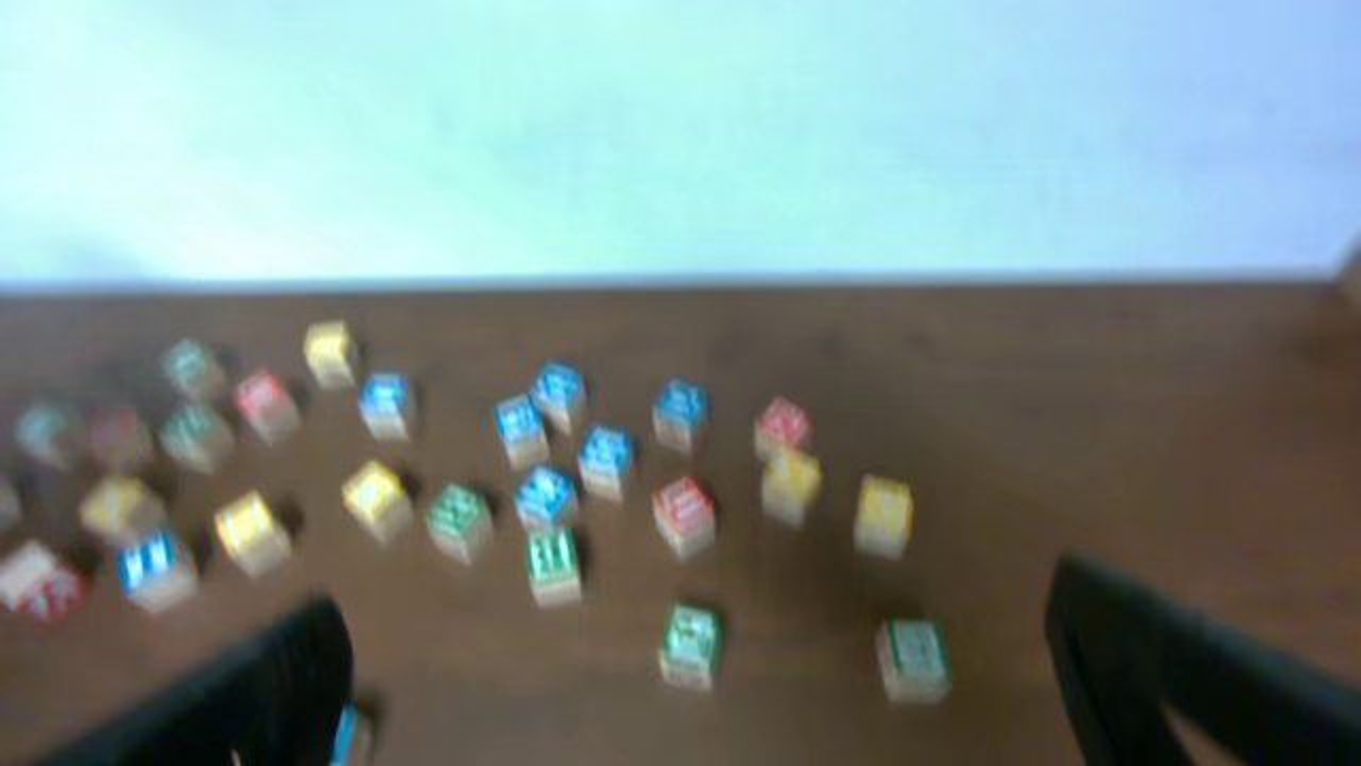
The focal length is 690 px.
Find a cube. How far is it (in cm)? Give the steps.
Location: (915, 660)
Edges: (907, 619), (920, 701)
Size in pixels = sqrt((920 - 907)**2 + (701 - 619)**2) = 83 px
Actual size ~ 4.9 cm
Depth = focal length * actual size / size in pixels = 690 * 4.9 / 83 = 40.7 cm
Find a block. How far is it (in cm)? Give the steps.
Location: (375, 496)
Edges: (358, 520), (399, 480)
Size in pixels = sqrt((399 - 358)**2 + (520 - 480)**2) = 57 px
Actual size ~ 3.7 cm
Depth = focal length * actual size / size in pixels = 690 * 3.7 / 57 = 44.8 cm
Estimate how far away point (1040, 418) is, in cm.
53.0
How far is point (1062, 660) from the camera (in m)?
0.090
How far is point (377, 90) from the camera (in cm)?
51.1
